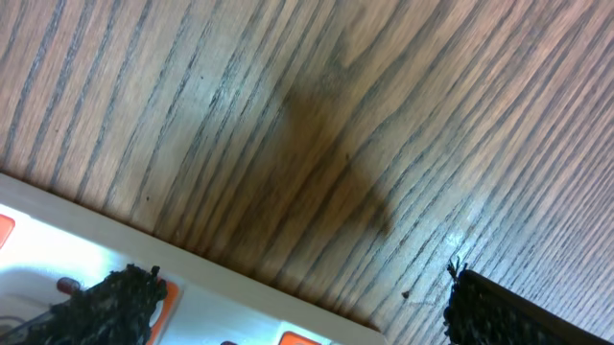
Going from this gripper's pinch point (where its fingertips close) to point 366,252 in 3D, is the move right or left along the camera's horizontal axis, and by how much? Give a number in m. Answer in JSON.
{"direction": "right", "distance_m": 0.025}

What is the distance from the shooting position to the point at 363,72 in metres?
0.108

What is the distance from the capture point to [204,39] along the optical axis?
10.5 centimetres

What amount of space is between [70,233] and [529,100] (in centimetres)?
16.4

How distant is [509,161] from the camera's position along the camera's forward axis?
0.117 metres

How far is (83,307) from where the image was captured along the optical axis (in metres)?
0.067

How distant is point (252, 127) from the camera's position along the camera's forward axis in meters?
0.111

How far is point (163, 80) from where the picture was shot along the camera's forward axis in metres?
0.107

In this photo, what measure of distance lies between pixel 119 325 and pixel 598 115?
172 mm

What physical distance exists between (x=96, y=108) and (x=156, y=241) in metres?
0.052

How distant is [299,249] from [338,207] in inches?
0.89

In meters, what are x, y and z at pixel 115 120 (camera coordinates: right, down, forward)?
(-0.067, -0.018, 0.109)

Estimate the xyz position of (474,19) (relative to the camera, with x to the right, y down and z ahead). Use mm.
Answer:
(58, -52, 106)

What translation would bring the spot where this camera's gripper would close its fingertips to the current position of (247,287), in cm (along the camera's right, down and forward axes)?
(-2.1, 0.8, 2.1)

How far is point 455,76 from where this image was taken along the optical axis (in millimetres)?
110

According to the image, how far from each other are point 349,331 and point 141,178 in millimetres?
97

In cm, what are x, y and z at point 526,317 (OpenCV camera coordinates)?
(4.7, 3.1, 6.5)

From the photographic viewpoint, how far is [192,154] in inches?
4.44

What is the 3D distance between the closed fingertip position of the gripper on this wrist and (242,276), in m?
0.035

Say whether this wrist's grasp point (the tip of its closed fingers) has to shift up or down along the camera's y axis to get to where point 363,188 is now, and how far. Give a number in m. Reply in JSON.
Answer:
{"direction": "up", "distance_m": 0.028}

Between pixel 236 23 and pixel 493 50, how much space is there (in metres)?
0.089

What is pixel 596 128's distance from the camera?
0.115m
